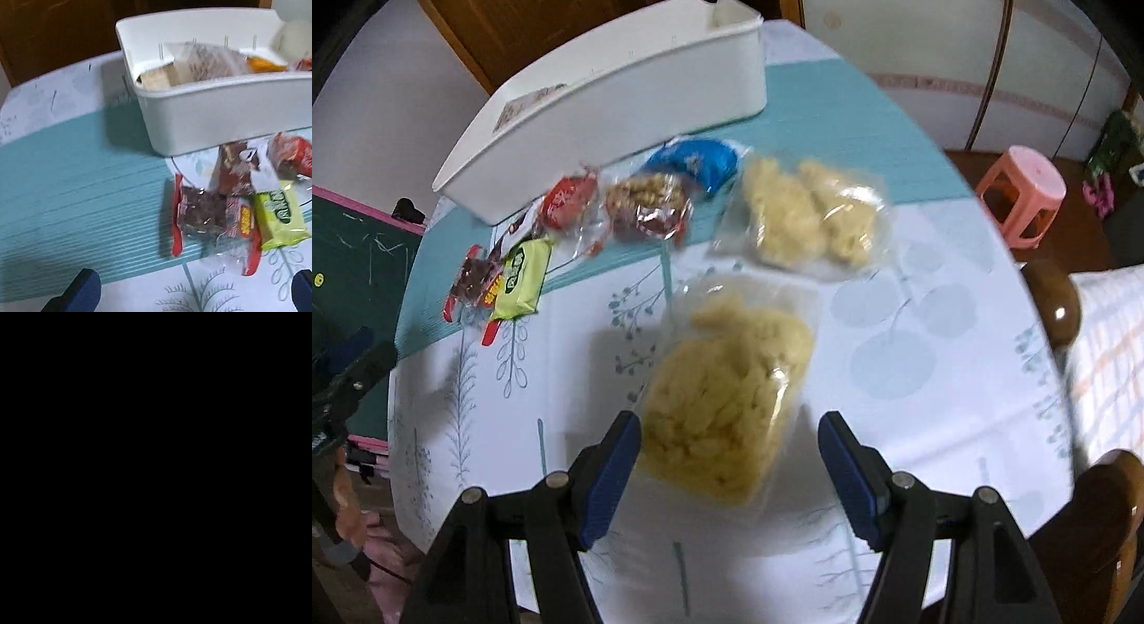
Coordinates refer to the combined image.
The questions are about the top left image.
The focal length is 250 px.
What distance separates the white bin at (246, 108) from the camera in millimeters?
216 millimetres
In this image, which is closer: the spot at (84, 285) or the green pack at (280, 219)?
the spot at (84, 285)
distance from the green pack at (280, 219) to the white bin at (246, 108) in millimeters?
105 millimetres
What's the range from the camera to the red pack at (295, 155) in millimeters?
199 millimetres
closer one? the spot at (65, 137) / the spot at (63, 232)
the spot at (63, 232)
Of the spot at (178, 48) and the spot at (154, 293), is the latter farther from the camera?
no
The spot at (246, 243) closer than 400 millimetres to the lens?
yes
